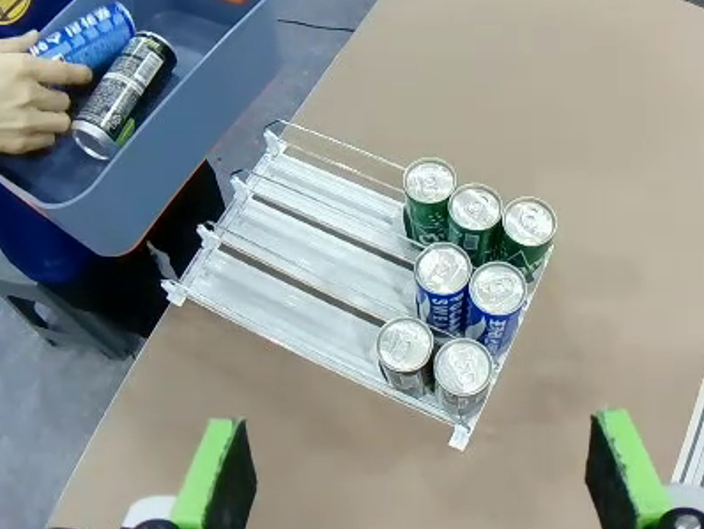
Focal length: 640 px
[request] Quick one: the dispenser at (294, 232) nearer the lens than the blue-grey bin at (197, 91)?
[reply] No.
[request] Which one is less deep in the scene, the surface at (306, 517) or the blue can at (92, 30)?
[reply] Going with the blue can at (92, 30).
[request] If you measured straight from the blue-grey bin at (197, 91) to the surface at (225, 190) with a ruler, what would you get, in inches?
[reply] Just about 54.3 in.
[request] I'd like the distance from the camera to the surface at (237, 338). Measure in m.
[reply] About 0.716 m from the camera.
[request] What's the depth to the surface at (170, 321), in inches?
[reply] The surface at (170, 321) sits about 28.8 in away.
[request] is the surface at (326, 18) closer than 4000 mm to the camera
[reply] Yes.
